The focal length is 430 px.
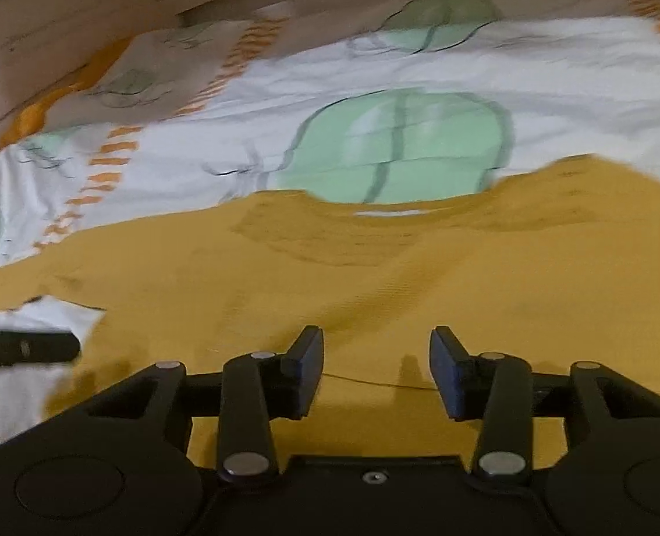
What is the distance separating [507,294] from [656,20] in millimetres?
626

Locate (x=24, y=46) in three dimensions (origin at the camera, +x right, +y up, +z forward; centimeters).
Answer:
(-80.9, 53.8, 80.3)

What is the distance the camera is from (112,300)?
1.093 feet

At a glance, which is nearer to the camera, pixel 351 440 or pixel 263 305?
pixel 351 440

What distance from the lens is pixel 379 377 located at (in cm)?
20.7

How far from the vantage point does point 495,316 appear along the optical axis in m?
0.205

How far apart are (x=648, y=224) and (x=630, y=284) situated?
5.3 cm

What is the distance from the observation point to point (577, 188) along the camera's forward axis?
0.805 feet

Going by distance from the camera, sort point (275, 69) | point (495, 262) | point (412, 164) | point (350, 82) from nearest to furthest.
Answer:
point (495, 262) < point (412, 164) < point (350, 82) < point (275, 69)

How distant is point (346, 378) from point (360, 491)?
160 millimetres

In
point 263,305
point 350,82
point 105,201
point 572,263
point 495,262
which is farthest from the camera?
point 350,82

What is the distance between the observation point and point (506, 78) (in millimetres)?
424

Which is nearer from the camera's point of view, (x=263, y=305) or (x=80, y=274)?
(x=263, y=305)

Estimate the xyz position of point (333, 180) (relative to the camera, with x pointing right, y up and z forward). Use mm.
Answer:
(3, 78, 384)

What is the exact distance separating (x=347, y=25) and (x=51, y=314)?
75.8 cm

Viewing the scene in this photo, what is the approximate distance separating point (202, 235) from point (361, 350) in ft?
0.686

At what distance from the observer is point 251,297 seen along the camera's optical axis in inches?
11.16

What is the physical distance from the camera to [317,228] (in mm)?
328

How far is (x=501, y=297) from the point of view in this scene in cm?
21.2

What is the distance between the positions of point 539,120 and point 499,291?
0.639 ft

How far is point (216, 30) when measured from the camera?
924mm

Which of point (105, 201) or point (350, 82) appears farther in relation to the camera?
point (350, 82)

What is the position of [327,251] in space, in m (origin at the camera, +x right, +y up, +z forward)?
(-0.001, 0.011, 0.300)
